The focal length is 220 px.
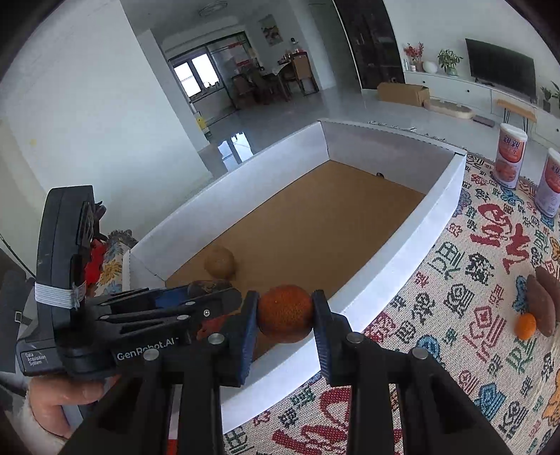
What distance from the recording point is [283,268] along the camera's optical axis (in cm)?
30.3

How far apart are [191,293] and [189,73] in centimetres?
570.8

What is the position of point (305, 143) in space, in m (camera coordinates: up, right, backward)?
(0.173, 0.051, -0.422)

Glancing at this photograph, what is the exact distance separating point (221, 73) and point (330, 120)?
542.2 cm

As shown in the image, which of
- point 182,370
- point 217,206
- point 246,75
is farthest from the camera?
point 246,75

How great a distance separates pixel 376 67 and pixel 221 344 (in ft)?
11.29

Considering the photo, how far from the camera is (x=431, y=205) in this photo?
17.3cm

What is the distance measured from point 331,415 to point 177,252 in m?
0.35

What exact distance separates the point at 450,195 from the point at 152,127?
1956 mm

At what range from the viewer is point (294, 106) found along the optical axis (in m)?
3.15

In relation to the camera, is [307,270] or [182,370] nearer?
[182,370]

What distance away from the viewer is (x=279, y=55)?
11.816 feet

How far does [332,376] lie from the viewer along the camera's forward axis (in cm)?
6.1

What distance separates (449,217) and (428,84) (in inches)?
108.19

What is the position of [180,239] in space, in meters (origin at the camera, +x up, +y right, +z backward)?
(-0.020, -0.178, -0.363)

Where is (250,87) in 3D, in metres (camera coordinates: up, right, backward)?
(3.176, -0.663, -4.179)

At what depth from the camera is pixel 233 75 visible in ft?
14.29

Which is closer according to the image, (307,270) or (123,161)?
(307,270)

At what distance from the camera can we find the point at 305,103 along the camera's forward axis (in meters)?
3.08

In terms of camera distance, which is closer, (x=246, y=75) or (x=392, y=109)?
(x=392, y=109)

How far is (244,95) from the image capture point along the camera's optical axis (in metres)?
4.28

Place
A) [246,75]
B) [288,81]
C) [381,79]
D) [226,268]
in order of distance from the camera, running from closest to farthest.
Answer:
[226,268] → [381,79] → [288,81] → [246,75]

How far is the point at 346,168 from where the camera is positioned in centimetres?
42.8
